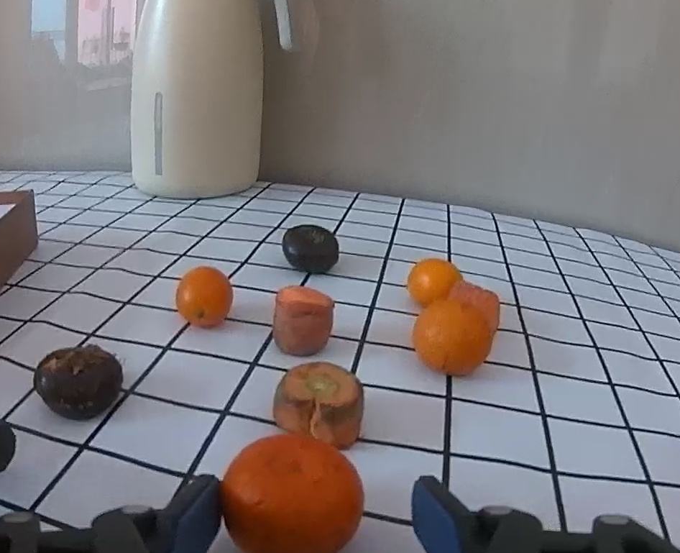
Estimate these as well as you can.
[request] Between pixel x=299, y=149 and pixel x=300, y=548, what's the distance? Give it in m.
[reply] 0.499 m
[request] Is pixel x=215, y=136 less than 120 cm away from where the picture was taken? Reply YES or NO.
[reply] YES
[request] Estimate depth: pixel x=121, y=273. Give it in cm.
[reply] 34.1 cm
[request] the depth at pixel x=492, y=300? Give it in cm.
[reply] 29.6 cm
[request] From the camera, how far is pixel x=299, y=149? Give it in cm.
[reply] 58.1 cm
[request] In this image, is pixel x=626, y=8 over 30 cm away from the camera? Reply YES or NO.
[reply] YES
